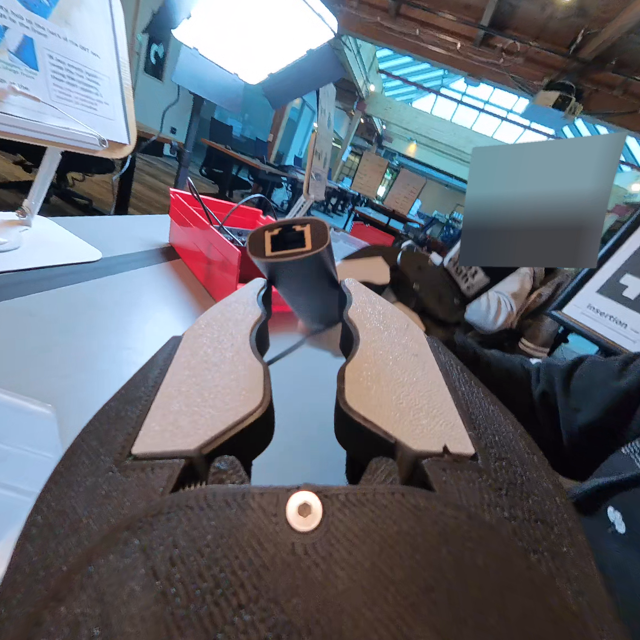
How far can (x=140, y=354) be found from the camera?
1.048 ft

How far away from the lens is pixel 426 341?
0.309ft

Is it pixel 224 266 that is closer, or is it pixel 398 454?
pixel 398 454

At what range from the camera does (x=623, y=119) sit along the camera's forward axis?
3.926 m

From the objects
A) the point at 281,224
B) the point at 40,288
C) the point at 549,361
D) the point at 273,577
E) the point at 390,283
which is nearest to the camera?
the point at 273,577

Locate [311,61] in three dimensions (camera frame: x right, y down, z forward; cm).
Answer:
(-1.9, -55.0, 61.3)

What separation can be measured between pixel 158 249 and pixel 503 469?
61.4 centimetres

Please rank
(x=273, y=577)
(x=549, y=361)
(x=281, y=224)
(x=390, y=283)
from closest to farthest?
1. (x=273, y=577)
2. (x=281, y=224)
3. (x=390, y=283)
4. (x=549, y=361)

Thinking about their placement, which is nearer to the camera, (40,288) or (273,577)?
(273,577)

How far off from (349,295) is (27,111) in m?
0.441

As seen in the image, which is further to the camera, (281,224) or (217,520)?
(281,224)

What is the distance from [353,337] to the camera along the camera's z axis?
0.314 ft

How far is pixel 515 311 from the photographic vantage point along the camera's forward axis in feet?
3.132

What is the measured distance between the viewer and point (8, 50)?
11.12 inches

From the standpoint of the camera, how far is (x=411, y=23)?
410.4 cm

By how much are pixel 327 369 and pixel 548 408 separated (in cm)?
27.0

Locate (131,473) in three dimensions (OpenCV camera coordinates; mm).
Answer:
(-36, 29, 59)

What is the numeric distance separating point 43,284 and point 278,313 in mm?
316

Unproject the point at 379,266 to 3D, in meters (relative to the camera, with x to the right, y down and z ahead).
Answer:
(0.047, -0.043, 0.240)

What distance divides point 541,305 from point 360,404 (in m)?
1.093

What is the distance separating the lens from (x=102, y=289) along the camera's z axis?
0.381m

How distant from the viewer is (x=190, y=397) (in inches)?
2.89

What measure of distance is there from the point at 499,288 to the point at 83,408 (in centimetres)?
103.9
